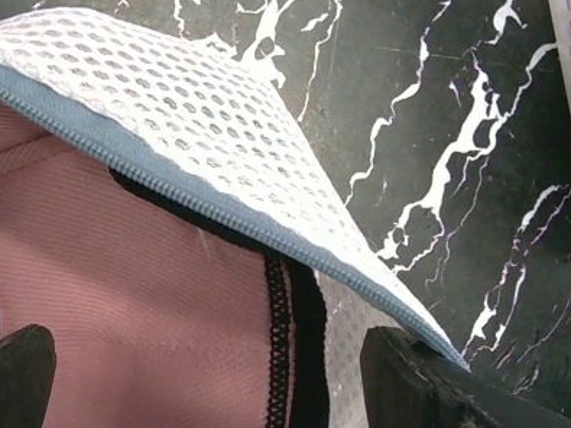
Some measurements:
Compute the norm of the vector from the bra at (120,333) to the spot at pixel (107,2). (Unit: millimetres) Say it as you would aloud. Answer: One hundred twenty-five millimetres
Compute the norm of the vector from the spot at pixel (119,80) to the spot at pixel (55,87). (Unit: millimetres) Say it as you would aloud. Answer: Thirteen millimetres
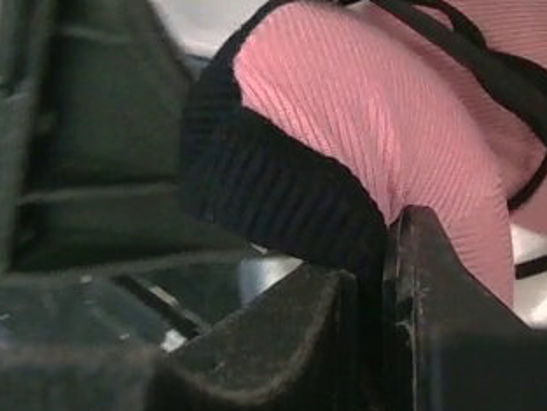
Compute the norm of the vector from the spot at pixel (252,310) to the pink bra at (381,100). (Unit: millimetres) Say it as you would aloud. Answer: Sixty-seven millimetres
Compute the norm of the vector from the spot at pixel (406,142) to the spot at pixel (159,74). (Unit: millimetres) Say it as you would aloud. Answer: Sixty-three millimetres
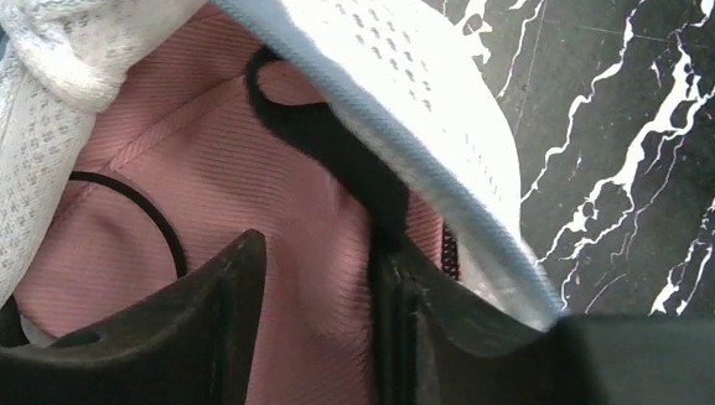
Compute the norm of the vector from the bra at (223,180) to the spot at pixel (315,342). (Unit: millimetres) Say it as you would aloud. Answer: Fifty-seven millimetres
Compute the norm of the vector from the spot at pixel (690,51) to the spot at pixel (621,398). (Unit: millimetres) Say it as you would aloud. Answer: Two hundred forty-seven millimetres
